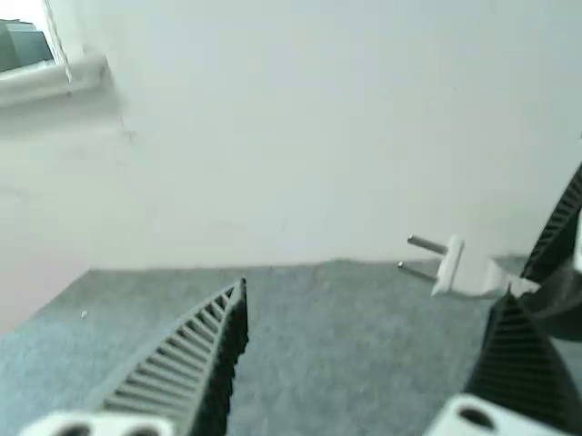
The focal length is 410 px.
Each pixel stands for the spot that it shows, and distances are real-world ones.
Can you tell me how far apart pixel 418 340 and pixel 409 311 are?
1.64 inches

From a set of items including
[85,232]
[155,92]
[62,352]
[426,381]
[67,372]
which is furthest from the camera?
[85,232]

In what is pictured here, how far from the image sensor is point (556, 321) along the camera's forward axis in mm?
130

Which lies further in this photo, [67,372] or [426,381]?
[67,372]

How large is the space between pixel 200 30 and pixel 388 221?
0.292m

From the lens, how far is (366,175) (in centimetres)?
45.5

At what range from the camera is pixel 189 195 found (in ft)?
1.697

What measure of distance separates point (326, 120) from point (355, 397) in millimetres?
275

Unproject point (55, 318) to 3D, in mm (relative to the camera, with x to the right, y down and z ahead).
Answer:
(-279, 119, 491)

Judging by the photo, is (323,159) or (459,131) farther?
(323,159)

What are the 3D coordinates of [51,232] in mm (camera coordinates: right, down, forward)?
(-340, 21, 591)

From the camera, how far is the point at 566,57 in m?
0.368

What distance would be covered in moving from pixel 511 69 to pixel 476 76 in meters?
0.031

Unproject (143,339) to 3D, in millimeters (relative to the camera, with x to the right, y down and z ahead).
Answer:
(-149, 124, 423)

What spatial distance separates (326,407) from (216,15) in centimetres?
38.5

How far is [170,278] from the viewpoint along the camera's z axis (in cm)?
53.7

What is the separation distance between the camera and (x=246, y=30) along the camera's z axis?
1.397 ft

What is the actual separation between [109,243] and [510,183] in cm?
50.6

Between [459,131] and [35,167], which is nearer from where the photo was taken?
[459,131]

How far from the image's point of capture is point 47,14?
0.442m

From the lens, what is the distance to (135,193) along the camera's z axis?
535mm

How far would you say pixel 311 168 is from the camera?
0.467 meters

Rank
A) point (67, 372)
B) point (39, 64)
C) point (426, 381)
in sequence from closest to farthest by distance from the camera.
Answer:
1. point (426, 381)
2. point (67, 372)
3. point (39, 64)
